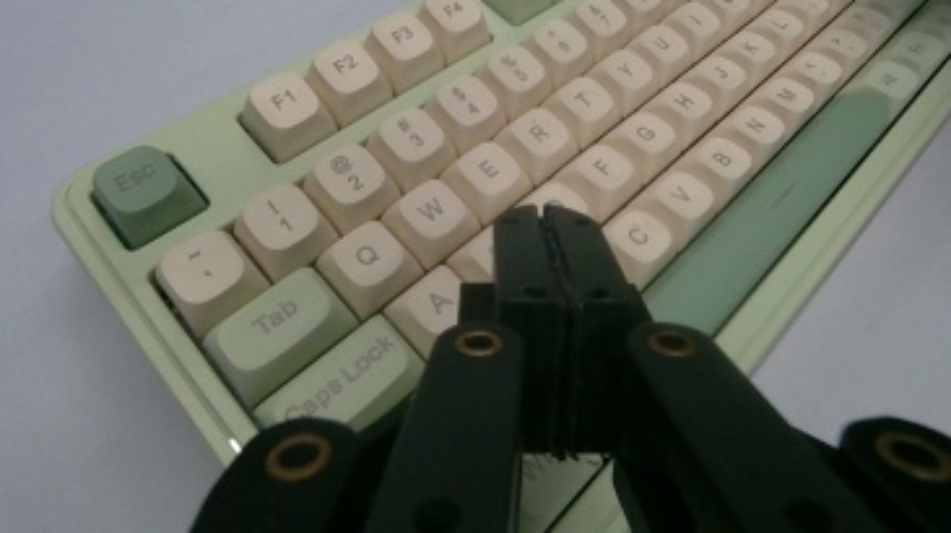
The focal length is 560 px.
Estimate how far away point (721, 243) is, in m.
0.141
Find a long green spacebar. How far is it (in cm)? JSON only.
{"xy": [708, 279], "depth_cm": 13.5}
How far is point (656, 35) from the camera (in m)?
0.177
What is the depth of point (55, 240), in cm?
15.6
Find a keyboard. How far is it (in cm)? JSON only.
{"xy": [692, 71], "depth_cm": 17.4}
